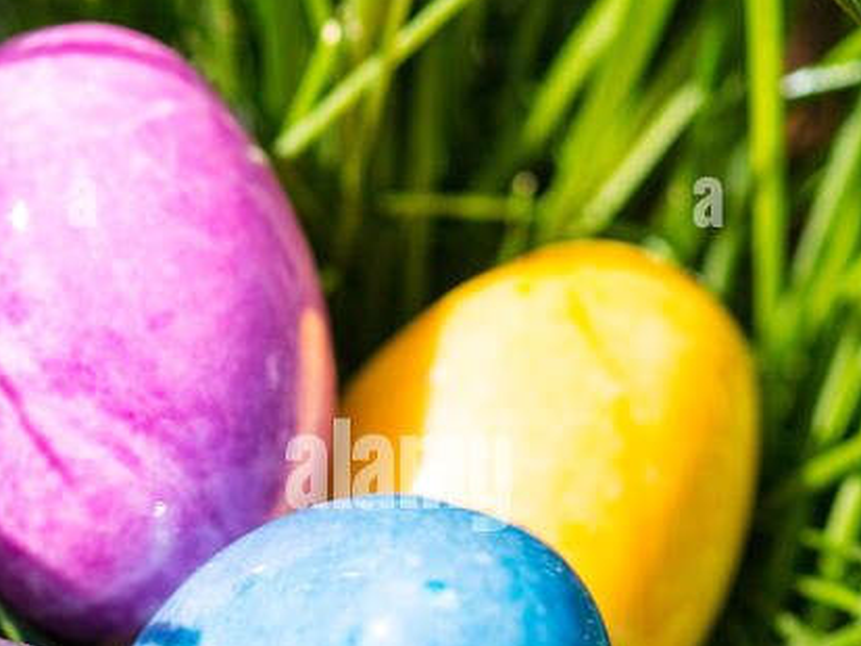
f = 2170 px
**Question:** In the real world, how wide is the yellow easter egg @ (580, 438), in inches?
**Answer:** 1.5 in

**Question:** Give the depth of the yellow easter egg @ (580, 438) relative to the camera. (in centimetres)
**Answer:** 20.3 cm

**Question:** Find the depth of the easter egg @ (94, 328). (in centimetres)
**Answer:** 19.1 cm

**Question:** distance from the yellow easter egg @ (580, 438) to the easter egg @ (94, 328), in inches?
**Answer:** 1.8 in

